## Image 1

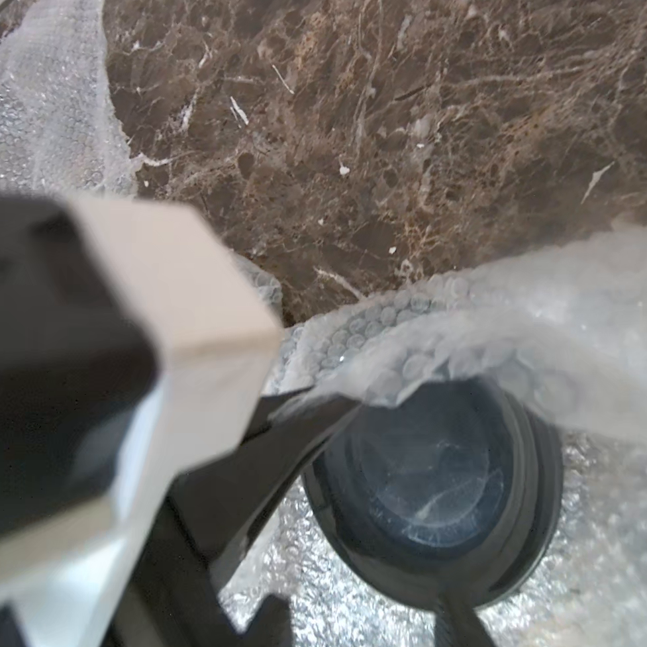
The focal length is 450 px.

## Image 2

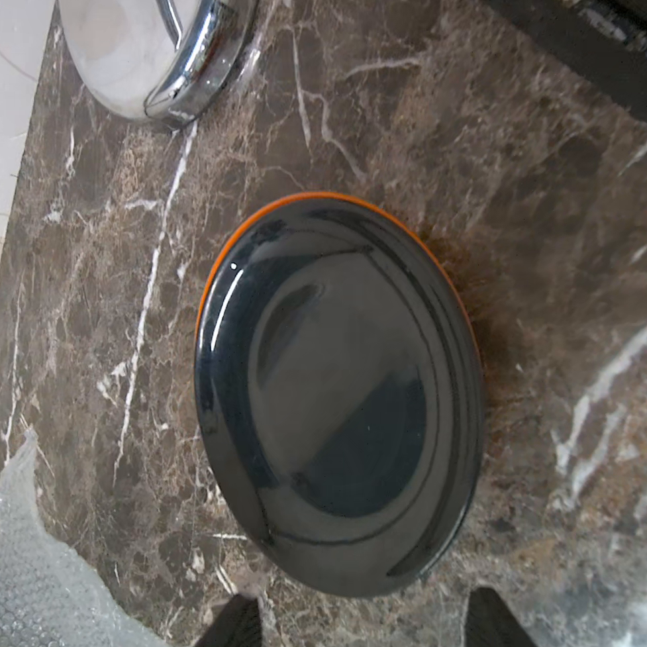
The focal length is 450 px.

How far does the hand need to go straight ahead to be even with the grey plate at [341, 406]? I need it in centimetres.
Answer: 9.8
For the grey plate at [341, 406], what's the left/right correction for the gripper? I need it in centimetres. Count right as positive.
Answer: -1.0
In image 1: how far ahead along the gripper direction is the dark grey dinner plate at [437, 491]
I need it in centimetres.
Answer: 12.1
